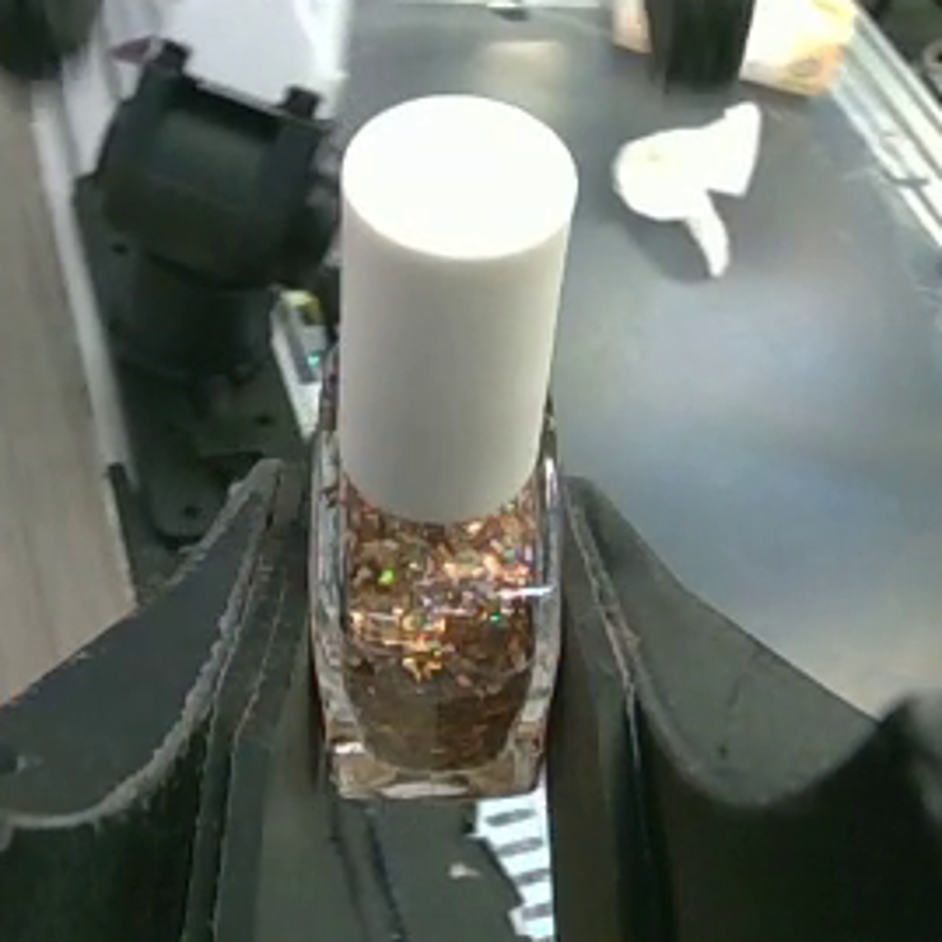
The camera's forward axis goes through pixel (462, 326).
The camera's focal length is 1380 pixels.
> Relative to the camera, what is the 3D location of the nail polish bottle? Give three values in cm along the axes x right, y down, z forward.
(-0.2, 1.0, 10.1)
